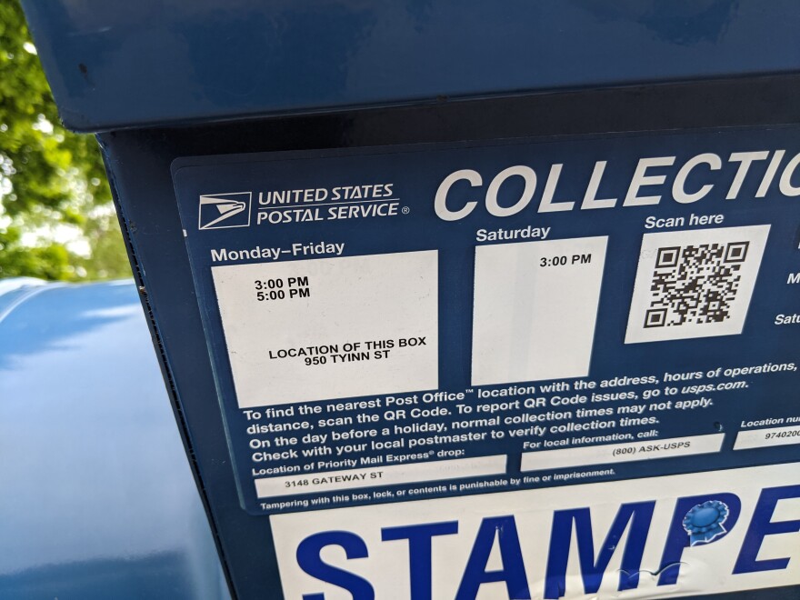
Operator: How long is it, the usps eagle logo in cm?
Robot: Best guess, 1.9 cm.
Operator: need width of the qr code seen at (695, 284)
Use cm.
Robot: I'd estimate 5.2 cm.
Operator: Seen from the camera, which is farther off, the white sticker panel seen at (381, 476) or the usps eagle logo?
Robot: It would be the white sticker panel.
